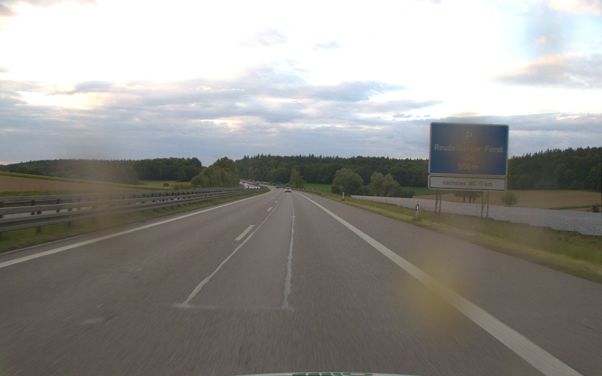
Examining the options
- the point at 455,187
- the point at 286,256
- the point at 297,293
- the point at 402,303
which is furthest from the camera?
the point at 455,187

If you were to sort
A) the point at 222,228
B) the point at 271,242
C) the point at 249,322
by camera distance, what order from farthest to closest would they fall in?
the point at 222,228 → the point at 271,242 → the point at 249,322

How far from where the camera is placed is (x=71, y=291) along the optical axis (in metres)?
7.37

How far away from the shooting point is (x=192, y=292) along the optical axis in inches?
289

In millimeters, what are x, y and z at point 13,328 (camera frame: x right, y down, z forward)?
(-3154, 1475, 5449)

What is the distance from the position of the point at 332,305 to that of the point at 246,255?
195 inches

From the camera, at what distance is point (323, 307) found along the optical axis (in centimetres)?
645

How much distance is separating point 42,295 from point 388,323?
470cm

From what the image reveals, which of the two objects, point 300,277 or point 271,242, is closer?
point 300,277

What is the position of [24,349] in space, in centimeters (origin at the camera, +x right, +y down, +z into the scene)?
(-260, 145, 469)

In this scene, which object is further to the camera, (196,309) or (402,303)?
(402,303)

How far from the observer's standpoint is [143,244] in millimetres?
13087

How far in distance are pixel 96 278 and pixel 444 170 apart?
20.4m

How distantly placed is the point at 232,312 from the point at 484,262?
20.9 ft

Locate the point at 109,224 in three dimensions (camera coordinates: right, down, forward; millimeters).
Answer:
(-7104, 1377, 18295)

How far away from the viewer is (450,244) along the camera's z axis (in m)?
13.8

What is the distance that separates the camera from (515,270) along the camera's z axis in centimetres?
963

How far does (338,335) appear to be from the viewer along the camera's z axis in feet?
17.3

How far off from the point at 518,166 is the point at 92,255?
834 inches

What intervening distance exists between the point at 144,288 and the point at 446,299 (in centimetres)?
439

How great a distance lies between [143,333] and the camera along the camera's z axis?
17.4 ft

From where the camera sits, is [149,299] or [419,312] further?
[149,299]

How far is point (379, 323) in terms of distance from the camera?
5760 mm
